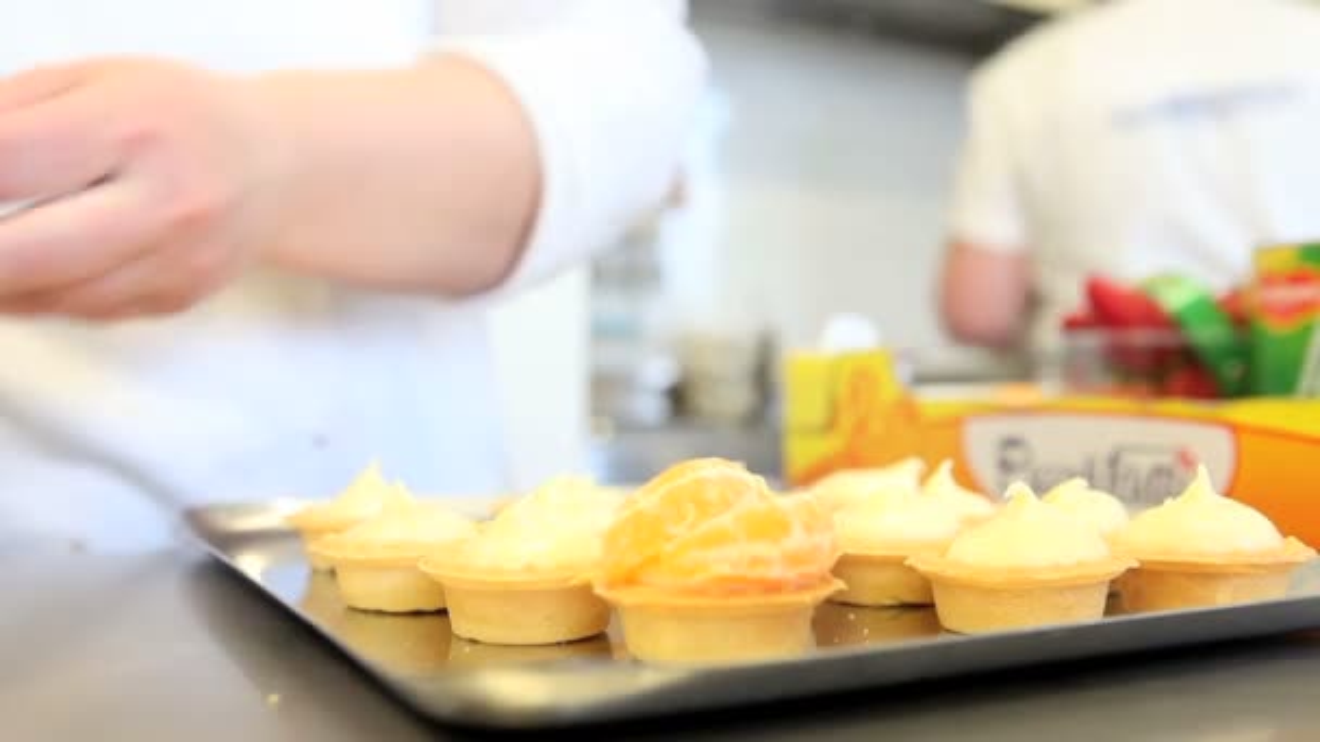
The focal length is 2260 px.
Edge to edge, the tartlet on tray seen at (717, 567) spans 2.6in.
